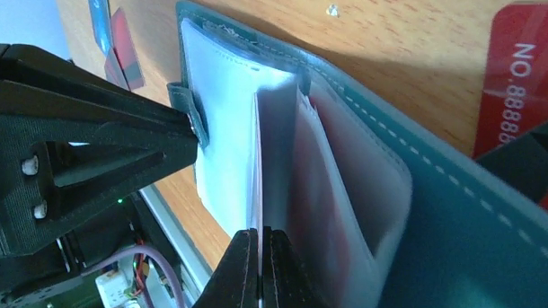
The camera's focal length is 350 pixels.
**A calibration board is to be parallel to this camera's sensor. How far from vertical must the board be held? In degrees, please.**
31

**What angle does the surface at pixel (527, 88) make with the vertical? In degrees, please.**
87

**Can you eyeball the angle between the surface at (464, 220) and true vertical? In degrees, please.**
80

